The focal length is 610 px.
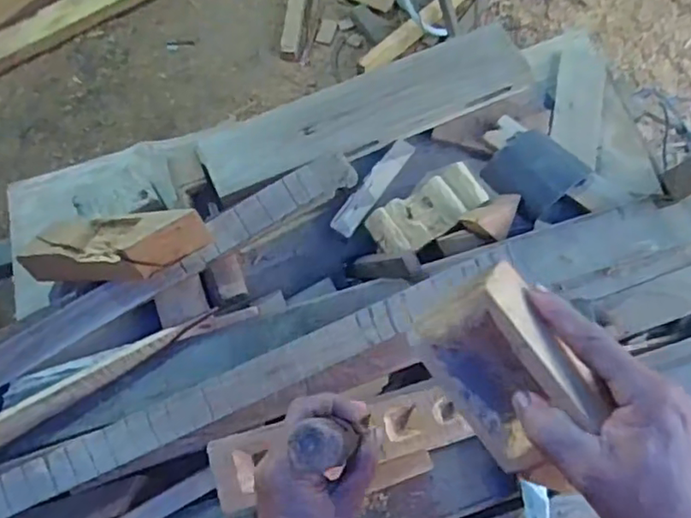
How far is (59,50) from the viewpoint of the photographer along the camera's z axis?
187.6 cm

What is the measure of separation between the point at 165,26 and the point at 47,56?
0.370 metres

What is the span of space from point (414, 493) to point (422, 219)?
325mm

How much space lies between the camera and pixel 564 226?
0.751 meters

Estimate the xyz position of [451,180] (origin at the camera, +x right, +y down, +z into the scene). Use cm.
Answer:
(13.8, -10.1, 78.6)

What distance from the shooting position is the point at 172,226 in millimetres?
657

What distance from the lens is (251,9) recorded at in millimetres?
1923

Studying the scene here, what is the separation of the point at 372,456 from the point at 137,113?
5.027ft

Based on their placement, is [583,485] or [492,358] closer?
[583,485]

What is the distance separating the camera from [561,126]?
85.0cm

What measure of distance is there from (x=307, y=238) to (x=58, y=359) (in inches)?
12.83

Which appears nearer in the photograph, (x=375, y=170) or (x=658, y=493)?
(x=658, y=493)

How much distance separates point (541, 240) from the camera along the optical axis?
2.419 feet

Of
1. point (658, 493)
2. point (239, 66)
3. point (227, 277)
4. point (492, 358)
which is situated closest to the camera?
point (658, 493)

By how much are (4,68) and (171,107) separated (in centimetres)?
56.6

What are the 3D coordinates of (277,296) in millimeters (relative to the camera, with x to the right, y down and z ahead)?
(-85, 46, 759)

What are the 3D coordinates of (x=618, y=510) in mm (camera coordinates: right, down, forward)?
(136, 126, 303)

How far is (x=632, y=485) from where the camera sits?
0.984 ft

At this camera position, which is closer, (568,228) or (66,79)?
(568,228)

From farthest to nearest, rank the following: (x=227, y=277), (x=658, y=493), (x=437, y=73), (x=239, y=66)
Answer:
(x=239, y=66), (x=437, y=73), (x=227, y=277), (x=658, y=493)

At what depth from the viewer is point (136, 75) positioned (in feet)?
5.893

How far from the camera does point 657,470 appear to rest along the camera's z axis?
29.8cm

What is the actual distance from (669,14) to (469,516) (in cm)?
183.3
